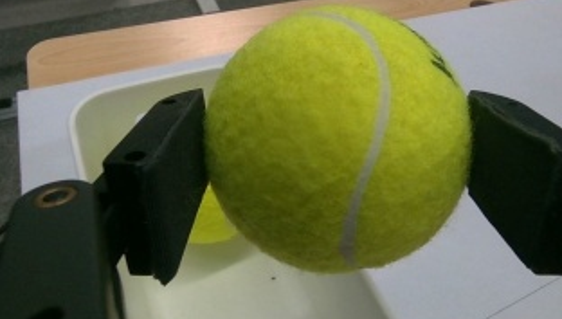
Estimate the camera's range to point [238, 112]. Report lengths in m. Approximately 0.074 metres.
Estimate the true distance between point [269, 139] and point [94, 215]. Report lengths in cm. About 3.3 centimetres.
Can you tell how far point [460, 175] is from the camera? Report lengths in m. 0.079 metres or so.
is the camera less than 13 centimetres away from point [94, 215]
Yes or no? yes
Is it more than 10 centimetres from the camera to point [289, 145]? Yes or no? no
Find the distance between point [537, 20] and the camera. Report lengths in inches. Roughly 18.3 inches from the viewpoint.
